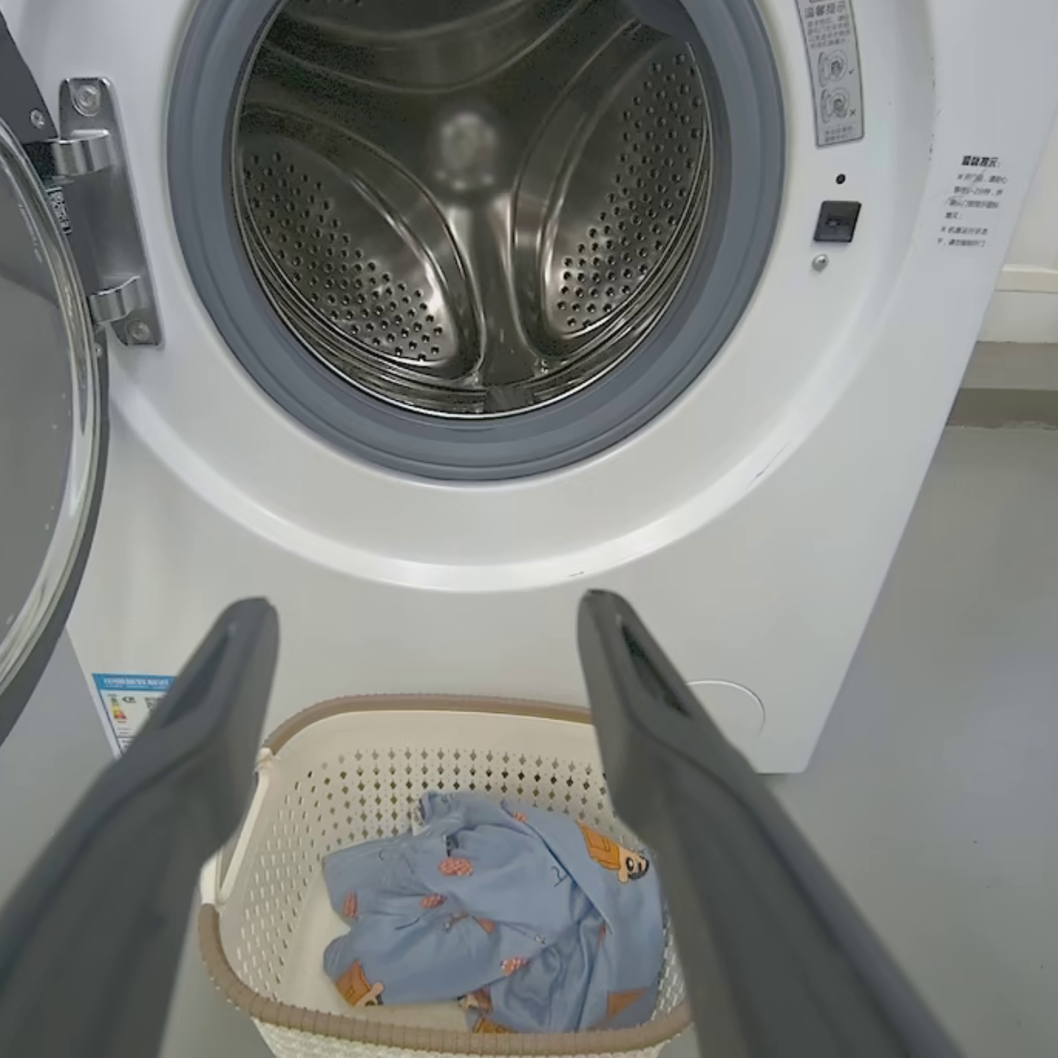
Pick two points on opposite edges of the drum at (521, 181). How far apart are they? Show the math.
Actual size ≈ 25.1 cm
Opposite edges: (238, 181), (708, 181)
Size in the image = 708 − 238 = 470 px
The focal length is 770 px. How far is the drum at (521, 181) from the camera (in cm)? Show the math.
Distance = focal length × actual size / size in the image = 770 × 25.1 / 470 = 41.1 cm
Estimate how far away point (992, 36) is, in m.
0.35
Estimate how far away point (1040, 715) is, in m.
0.71
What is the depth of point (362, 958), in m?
0.46
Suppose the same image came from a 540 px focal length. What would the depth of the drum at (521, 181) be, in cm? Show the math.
Distance = focal length × actual size / size in the image = 540 × 25.1 / 470 = 28.8 cm
